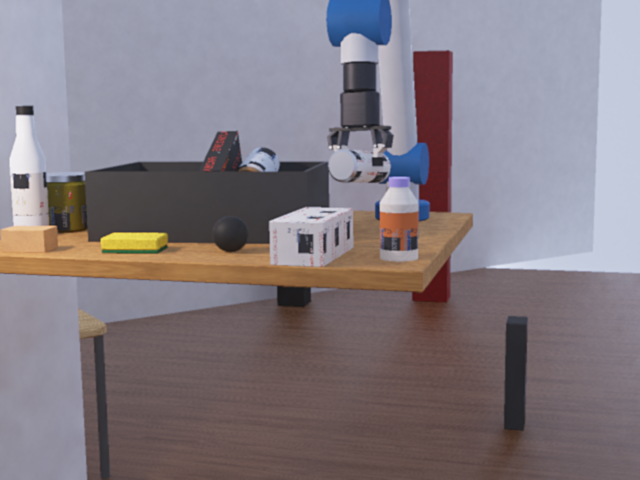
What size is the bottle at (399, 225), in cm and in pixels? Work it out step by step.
Real size ≈ 12.1 cm
Endpoints: (399, 177), (399, 260)
Size in pixels = 260 − 177 = 83 px
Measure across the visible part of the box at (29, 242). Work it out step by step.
Real size ≈ 4.1 cm
Endpoints: (29, 226), (29, 252)
Size in pixels = 252 − 226 = 26 px
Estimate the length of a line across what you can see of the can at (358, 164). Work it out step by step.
Real size ≈ 5.0 cm
Endpoints: (357, 182), (360, 151)
Size in pixels = √((360 − 357)² + (182 − 151)²) = 31 px
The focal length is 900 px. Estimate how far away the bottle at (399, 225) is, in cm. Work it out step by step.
Depth = focal length × real size / size in pixels = 900 × 12.1 / 83 = 131.2 cm
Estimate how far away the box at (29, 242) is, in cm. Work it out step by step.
Depth = focal length × real size / size in pixels = 900 × 4.1 / 26 = 141.9 cm
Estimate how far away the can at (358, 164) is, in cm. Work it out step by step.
Depth = focal length × real size / size in pixels = 900 × 5.0 / 31 = 145.2 cm
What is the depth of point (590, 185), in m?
6.384
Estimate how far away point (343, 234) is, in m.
1.370
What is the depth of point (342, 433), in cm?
296.9
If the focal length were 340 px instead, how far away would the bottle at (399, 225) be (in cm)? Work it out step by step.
Depth = focal length × real size / size in pixels = 340 × 12.1 / 83 = 49.6 cm
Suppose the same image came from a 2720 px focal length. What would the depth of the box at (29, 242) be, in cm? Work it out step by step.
Depth = focal length × real size / size in pixels = 2720 × 4.1 / 26 = 428.9 cm
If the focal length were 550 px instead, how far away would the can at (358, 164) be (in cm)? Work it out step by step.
Depth = focal length × real size / size in pixels = 550 × 5.0 / 31 = 88.7 cm
